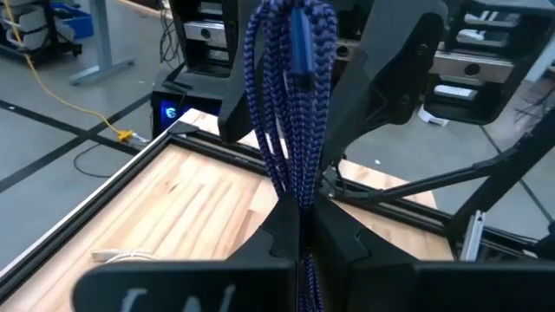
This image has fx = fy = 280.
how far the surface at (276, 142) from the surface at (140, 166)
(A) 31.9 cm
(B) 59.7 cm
B
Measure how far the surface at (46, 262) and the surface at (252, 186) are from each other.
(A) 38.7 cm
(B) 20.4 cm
A
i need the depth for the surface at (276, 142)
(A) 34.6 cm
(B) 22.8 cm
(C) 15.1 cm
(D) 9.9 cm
D
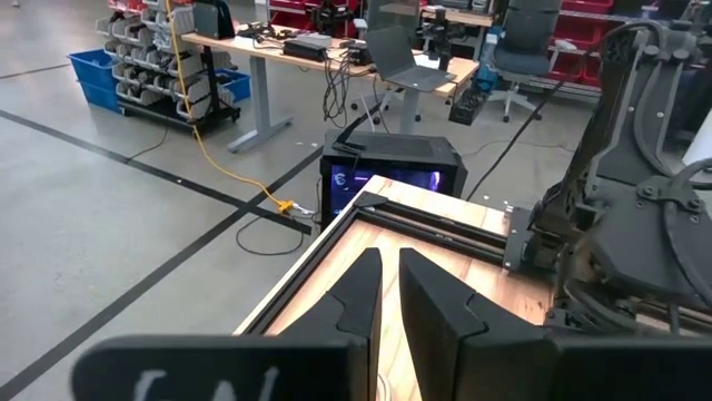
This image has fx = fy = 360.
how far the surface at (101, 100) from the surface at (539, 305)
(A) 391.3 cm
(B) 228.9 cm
A
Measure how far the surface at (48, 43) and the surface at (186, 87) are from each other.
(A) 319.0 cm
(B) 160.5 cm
A
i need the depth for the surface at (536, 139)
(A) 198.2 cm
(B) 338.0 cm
B
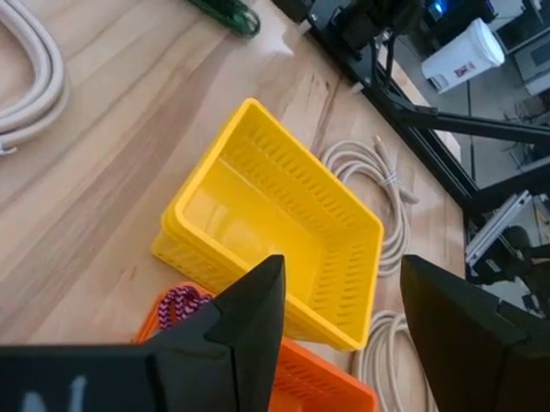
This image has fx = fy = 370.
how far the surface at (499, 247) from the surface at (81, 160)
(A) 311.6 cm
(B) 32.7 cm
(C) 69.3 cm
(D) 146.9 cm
C
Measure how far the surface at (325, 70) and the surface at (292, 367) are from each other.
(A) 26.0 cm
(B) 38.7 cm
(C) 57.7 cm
B
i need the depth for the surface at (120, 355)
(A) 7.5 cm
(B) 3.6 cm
B
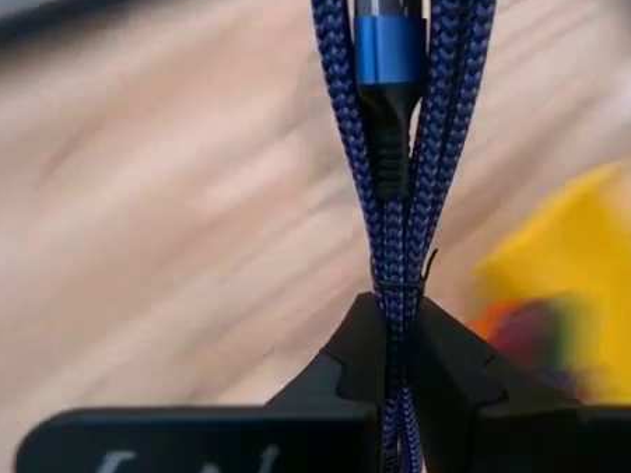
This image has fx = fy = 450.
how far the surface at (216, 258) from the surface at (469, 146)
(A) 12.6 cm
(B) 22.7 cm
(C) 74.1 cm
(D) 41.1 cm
B
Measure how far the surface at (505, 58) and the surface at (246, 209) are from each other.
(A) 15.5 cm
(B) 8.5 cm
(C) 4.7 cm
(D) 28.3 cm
D
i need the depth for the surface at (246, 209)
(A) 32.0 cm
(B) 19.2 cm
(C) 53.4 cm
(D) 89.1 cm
A
